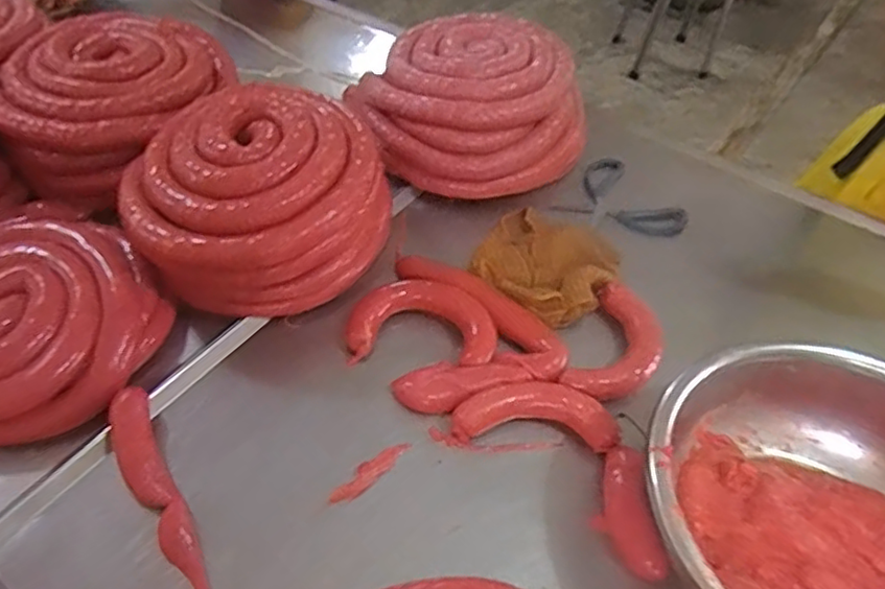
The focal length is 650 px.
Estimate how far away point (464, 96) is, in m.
0.893
